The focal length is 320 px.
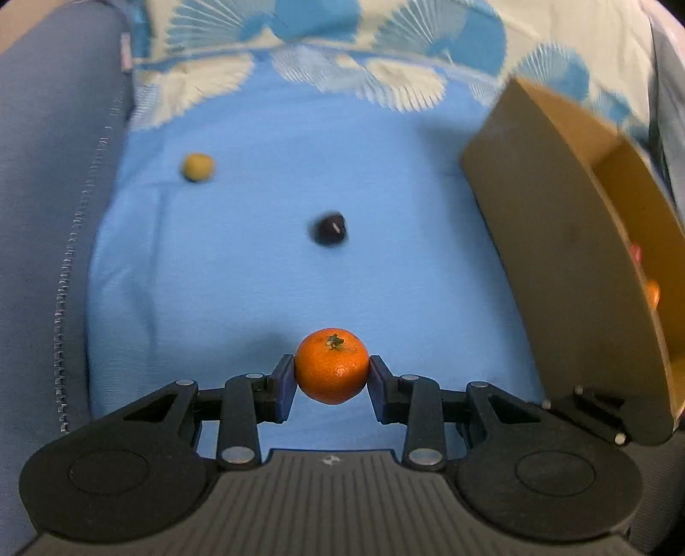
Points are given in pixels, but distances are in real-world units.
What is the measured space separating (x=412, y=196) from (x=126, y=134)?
34.1cm

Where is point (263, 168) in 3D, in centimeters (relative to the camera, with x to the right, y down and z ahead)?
(-6.7, -11.1, 28.3)

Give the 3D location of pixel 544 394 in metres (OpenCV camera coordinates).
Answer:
(0.199, 0.102, 0.241)

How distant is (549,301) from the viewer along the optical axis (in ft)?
0.792

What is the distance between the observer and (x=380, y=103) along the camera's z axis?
0.355 m

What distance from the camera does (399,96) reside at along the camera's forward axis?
1.212ft

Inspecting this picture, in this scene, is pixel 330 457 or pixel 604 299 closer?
pixel 330 457

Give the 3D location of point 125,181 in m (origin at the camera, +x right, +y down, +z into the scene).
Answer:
(-0.208, -0.104, 0.256)

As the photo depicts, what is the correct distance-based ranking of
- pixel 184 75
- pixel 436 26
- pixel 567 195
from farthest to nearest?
pixel 436 26, pixel 184 75, pixel 567 195

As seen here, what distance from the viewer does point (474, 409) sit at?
0.265ft

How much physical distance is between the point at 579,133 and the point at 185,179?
490 mm

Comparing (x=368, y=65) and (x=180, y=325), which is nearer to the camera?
(x=180, y=325)

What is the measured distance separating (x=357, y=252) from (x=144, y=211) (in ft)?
0.642

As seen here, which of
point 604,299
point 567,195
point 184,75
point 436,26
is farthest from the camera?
point 436,26

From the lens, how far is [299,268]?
9.79 inches

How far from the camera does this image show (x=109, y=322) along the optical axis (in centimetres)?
20.1

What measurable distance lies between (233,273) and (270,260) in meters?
0.031

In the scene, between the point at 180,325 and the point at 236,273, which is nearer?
the point at 180,325

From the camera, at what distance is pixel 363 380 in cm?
13.8

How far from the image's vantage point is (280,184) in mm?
279

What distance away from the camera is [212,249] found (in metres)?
0.241

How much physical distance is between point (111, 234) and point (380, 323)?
248 mm

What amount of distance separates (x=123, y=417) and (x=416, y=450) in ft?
0.242
